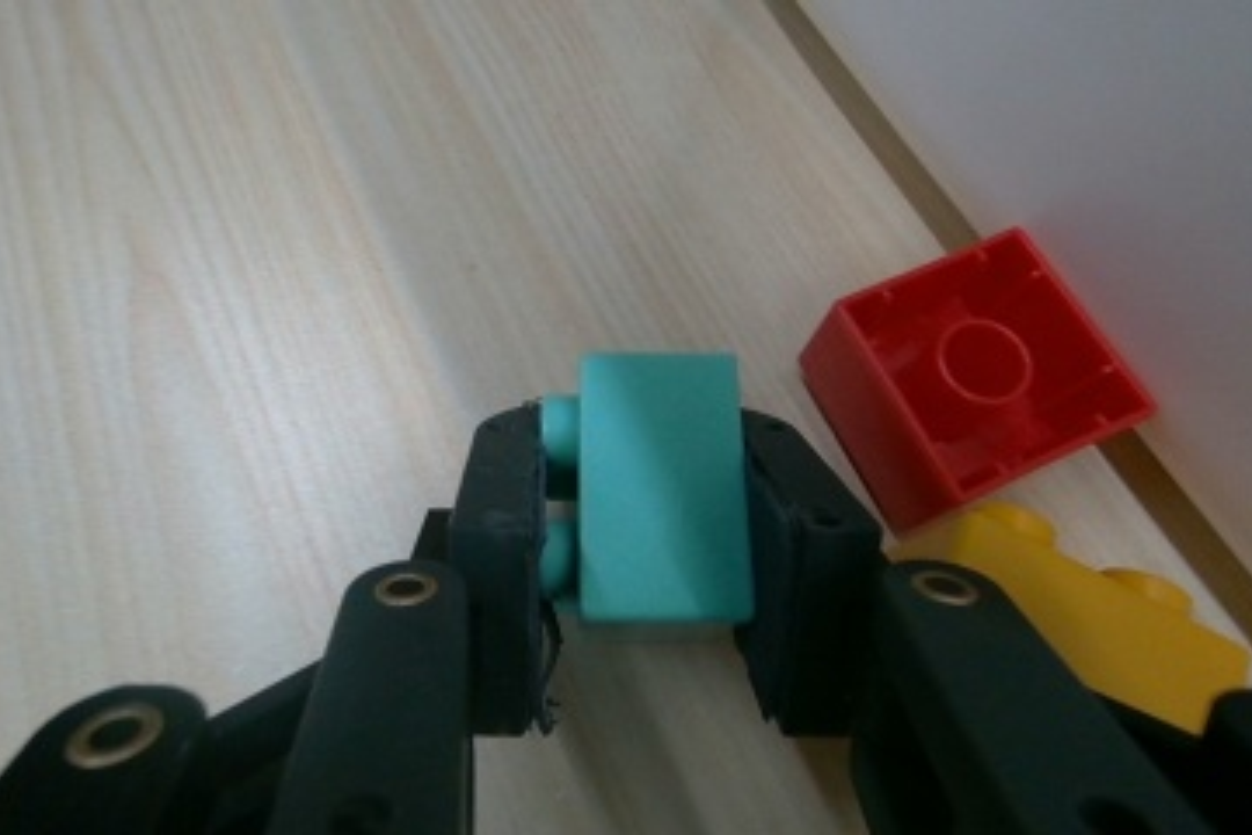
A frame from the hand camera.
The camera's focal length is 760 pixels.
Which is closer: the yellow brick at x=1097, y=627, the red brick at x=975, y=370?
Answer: That's the yellow brick.
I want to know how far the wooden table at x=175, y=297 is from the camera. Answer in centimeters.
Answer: The wooden table at x=175, y=297 sits about 13.1 centimeters away.
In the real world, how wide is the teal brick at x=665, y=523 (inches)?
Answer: I'd say 0.7 inches.
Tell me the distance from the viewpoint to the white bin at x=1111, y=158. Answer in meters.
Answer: I'd say 0.093 meters.
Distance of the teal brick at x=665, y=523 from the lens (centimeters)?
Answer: Roughly 8.3 centimeters from the viewpoint.
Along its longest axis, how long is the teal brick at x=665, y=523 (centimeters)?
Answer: My estimate is 3.1 centimeters.
